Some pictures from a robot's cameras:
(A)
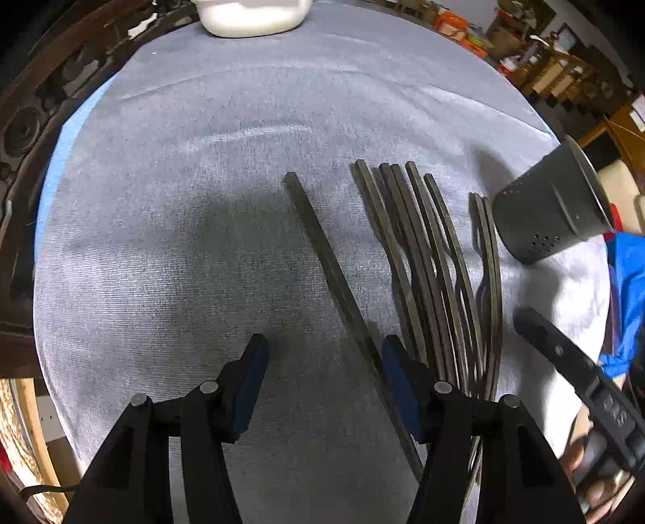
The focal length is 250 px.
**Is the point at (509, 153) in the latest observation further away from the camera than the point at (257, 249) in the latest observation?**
yes

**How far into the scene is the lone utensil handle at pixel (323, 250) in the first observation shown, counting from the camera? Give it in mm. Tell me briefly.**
Roughly 119 millimetres from the viewpoint.

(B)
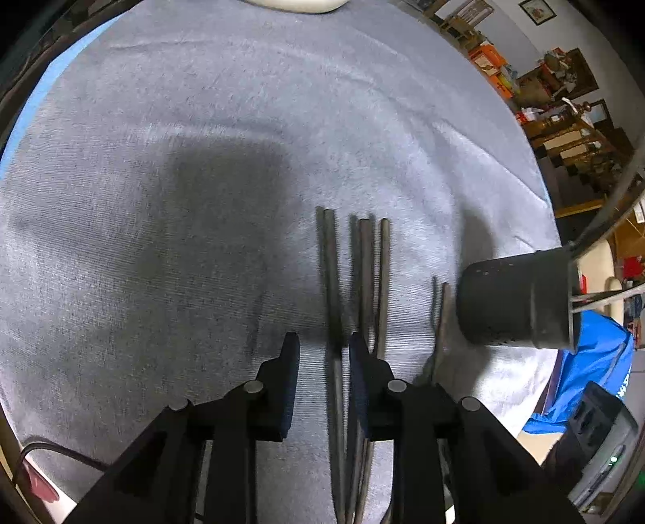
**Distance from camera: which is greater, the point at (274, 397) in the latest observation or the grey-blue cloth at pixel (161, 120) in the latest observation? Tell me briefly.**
It's the grey-blue cloth at pixel (161, 120) in the latest observation.

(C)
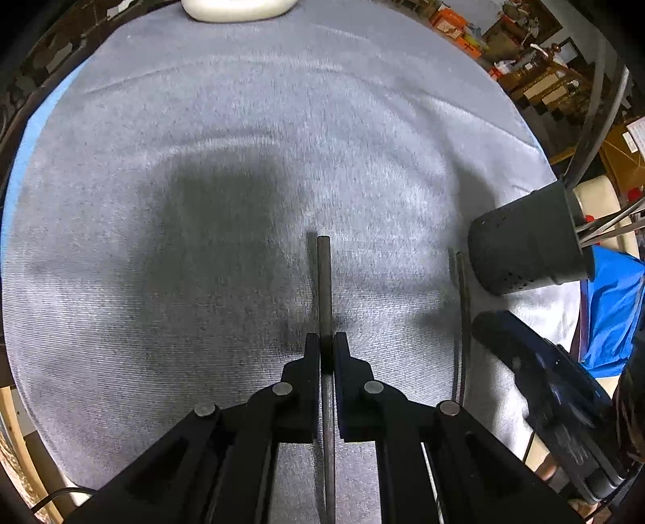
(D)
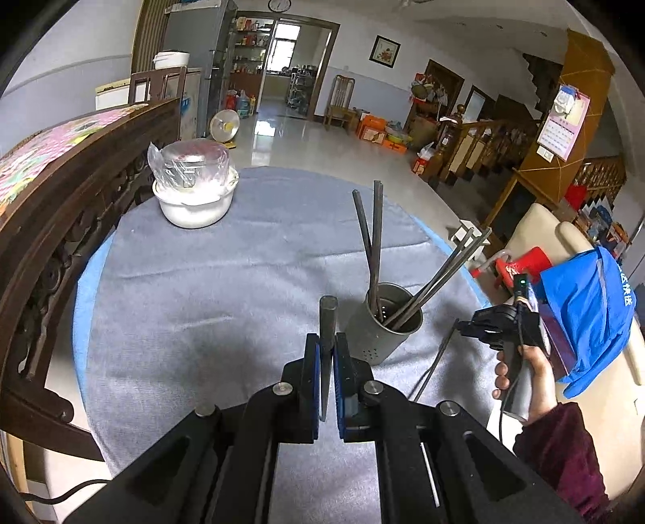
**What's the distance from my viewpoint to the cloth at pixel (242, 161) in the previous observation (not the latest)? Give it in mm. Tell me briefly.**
Somewhere near 136 millimetres.

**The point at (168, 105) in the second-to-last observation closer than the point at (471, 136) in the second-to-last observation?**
yes

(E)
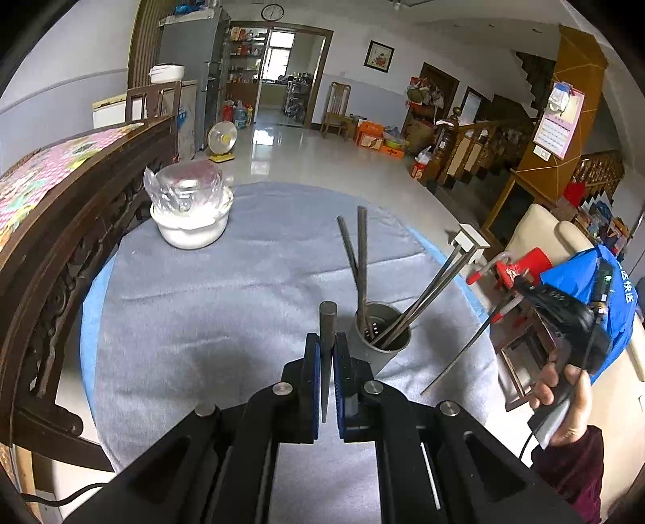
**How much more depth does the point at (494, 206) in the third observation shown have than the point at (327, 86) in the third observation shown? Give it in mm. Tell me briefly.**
About 41 millimetres further away.

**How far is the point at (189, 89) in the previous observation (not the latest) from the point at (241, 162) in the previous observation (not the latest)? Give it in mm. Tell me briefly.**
They're about 896 millimetres apart.

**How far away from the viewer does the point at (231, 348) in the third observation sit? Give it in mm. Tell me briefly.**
The point at (231, 348) in the third observation sits about 119 millimetres away.

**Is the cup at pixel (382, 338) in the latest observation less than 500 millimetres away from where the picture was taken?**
yes

